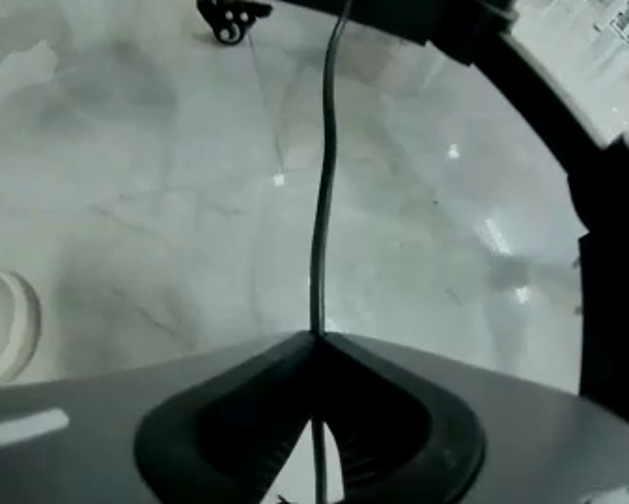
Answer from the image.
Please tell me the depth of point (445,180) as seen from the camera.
25.7 cm
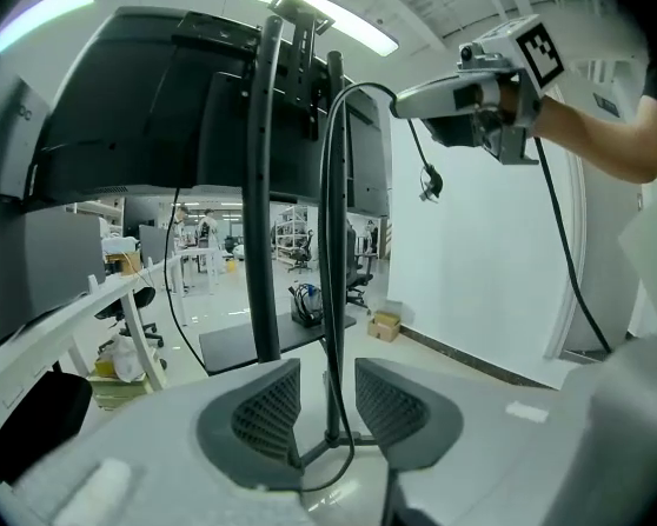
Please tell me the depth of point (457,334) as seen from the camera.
112.3 cm
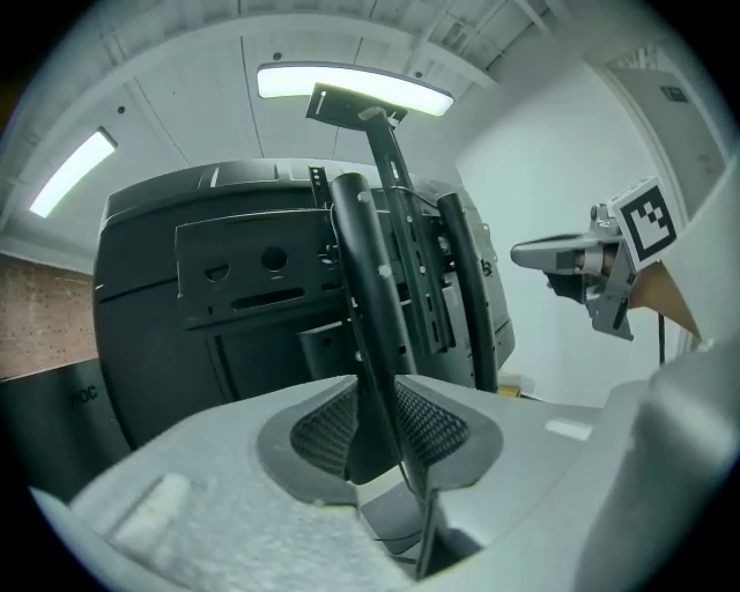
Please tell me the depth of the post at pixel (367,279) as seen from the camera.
18.6 cm
